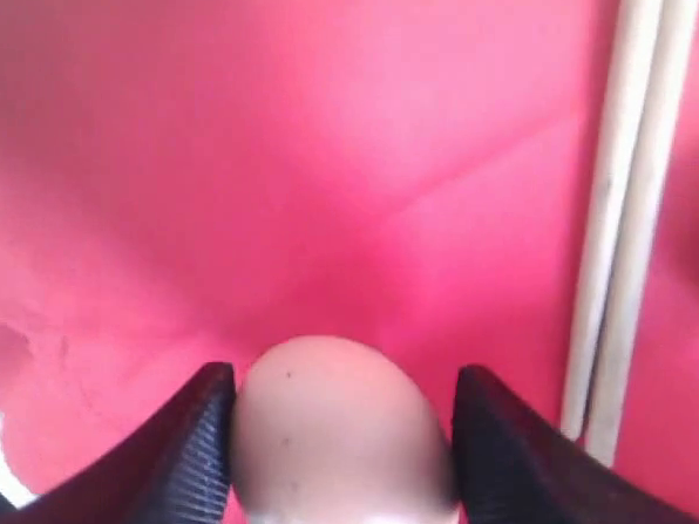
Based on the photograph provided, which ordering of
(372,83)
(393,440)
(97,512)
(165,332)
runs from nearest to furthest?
(97,512) → (393,440) → (372,83) → (165,332)

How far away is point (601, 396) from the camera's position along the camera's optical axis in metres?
0.141

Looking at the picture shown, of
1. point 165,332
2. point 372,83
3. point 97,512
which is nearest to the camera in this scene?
point 97,512

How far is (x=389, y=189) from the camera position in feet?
0.427

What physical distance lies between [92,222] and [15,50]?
3.9 centimetres

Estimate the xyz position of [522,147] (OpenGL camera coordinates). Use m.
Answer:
(0.037, 0.025, -0.126)

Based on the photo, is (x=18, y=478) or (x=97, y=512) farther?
(x=18, y=478)

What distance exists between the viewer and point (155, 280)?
14.0cm

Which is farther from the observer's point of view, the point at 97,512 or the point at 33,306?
the point at 33,306

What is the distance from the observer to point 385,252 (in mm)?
135

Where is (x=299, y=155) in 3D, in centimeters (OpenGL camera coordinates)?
(-1.1, 2.4, -12.9)

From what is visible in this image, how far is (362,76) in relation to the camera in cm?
12.2

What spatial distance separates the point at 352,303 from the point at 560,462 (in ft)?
0.220

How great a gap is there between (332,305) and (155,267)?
0.142 feet

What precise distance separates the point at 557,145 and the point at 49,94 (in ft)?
0.363

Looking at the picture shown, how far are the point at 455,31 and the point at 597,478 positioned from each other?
0.087 meters

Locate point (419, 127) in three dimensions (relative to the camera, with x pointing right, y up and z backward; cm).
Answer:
(1.5, 2.9, -12.5)

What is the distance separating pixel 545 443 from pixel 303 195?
7.3cm

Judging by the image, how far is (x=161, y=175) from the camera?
0.430 feet

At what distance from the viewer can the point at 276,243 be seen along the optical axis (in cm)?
13.6

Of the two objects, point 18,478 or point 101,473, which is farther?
point 18,478

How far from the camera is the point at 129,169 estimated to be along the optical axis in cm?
13.1

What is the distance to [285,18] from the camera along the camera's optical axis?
0.119 meters
